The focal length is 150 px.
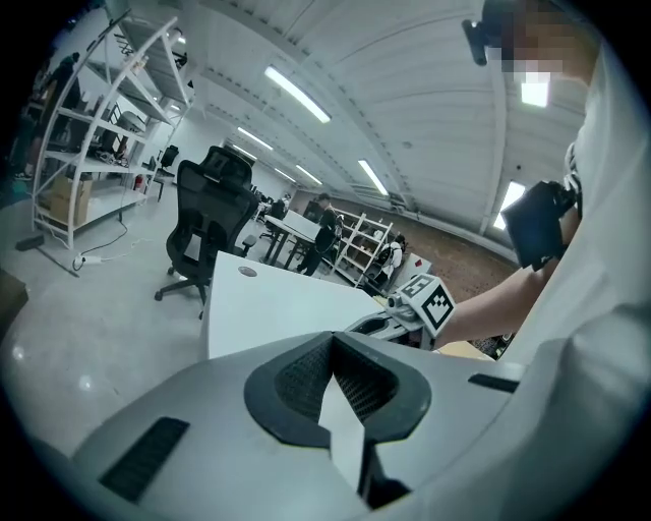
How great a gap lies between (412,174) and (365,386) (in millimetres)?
3598

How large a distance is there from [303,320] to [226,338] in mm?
187

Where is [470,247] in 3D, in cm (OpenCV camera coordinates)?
(331.6, -23.4, 286.3)

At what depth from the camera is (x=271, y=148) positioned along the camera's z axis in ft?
13.846

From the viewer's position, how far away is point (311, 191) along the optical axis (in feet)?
17.068

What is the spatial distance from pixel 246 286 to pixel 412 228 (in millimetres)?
4405

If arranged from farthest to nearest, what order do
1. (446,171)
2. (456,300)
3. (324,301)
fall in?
(456,300), (446,171), (324,301)

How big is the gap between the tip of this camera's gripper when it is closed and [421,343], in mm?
167

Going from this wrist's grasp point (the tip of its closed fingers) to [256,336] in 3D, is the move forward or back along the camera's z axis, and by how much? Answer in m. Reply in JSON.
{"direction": "forward", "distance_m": 0.122}

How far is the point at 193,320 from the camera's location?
0.847 metres

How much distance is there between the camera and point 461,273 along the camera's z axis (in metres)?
2.872

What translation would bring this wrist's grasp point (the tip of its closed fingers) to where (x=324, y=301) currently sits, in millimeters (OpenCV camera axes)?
(-22, 97, 403)

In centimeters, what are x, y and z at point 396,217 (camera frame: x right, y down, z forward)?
(197.6, -119.8, 425.9)

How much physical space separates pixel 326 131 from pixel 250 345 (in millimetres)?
3801

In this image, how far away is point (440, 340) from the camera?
21.4cm

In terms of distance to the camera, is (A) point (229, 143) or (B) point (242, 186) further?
(A) point (229, 143)

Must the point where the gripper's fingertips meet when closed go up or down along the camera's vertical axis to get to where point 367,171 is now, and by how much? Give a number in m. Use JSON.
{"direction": "up", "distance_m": 1.809}

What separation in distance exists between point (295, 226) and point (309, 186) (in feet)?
11.503

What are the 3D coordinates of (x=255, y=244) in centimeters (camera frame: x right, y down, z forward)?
(-159.8, -28.4, 315.5)

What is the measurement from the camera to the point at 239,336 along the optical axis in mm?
211

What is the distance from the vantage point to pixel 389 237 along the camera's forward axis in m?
3.977

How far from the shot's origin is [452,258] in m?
3.082

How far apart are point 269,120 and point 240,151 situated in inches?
90.20

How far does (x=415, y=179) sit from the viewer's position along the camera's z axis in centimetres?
280.3

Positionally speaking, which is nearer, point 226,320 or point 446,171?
point 226,320

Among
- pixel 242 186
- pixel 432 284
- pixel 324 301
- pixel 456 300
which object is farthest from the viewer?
pixel 456 300

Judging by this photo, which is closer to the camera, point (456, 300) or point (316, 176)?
point (456, 300)
